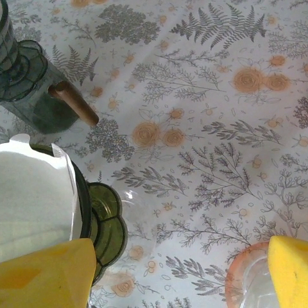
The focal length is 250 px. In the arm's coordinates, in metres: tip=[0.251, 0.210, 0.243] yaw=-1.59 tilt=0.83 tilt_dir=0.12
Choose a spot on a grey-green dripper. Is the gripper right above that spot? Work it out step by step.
Grey-green dripper: pixel (16, 71)
Going straight down, the gripper lands at: (208, 251)
Offset right in the image ≈ -0.207 m
Offset up in the image ≈ 0.199 m
Image right, in the arm's axes = (cos(yaw), sin(yaw)) = (cos(-1.59), sin(-1.59)) = (-0.019, -1.000)
Image up, in the arm's axes = (-sin(yaw), cos(yaw)) = (1.000, -0.019)
Move = offset right · image right + offset up · image up = -0.207 · (-0.019, -1.000) + 0.199 · (1.000, -0.019) = (0.203, 0.203) m
Goal = tip + move = (0.251, 0.210) + (0.203, 0.203) = (0.454, 0.413) m
Distance to move = √(0.203² + 0.203²) = 0.287 m
Lined up (within 0.02 m)? 0.287 ≥ 0.02, so no
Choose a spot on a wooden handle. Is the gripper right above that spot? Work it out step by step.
Wooden handle: pixel (77, 106)
Going straight down, the gripper lands at: (208, 251)
Offset right in the image ≈ -0.156 m
Offset up in the image ≈ 0.179 m
Image right, in the arm's axes = (cos(yaw), sin(yaw)) = (cos(-1.59), sin(-1.59)) = (-0.019, -1.000)
Image up, in the arm's axes = (-sin(yaw), cos(yaw)) = (1.000, -0.019)
Move = offset right · image right + offset up · image up = -0.156 · (-0.019, -1.000) + 0.179 · (1.000, -0.019) = (0.182, 0.153) m
Goal = tip + move = (0.251, 0.210) + (0.182, 0.153) = (0.433, 0.363) m
Distance to move = √(0.182² + 0.153²) = 0.238 m
Lined up (within 0.02 m)? 0.238 ≥ 0.02, so no
